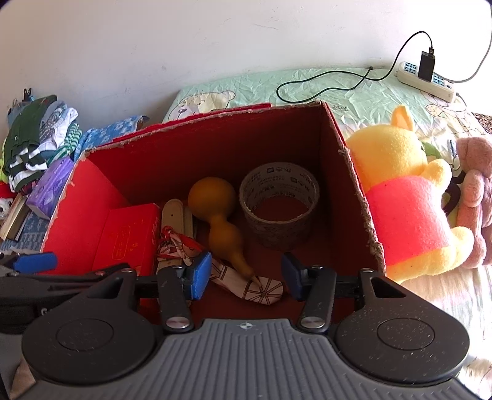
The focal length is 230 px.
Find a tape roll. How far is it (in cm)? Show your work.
Location: (267, 181)
Endpoints: (263, 246), (288, 163)
Size in the image = √((288 - 263)² + (246 - 163)²) = 87 px
Actual size ≈ 9.7 cm
Depth = focal length × actual size / size in the image = 230 × 9.7 / 87 = 25.6 cm
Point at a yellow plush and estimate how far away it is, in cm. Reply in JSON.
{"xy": [403, 189], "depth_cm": 15.7}
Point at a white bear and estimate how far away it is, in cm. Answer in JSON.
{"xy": [200, 103], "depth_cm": 48.9}
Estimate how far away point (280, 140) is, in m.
0.236
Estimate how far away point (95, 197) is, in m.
0.257
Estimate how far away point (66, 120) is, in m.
0.489
